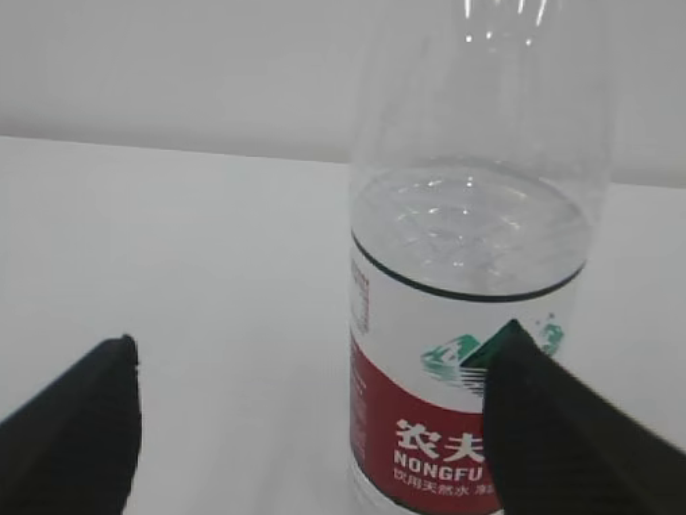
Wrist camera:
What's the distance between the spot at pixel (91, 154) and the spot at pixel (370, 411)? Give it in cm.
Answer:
about 34.3 centimetres
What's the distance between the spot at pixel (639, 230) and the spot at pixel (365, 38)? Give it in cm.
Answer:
about 19.8 centimetres
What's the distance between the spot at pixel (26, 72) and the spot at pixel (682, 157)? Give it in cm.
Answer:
about 44.7 centimetres
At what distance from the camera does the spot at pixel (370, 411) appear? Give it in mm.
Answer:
about 202 millimetres
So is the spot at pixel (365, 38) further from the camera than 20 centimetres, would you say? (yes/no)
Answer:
yes
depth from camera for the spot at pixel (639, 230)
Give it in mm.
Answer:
about 388 millimetres
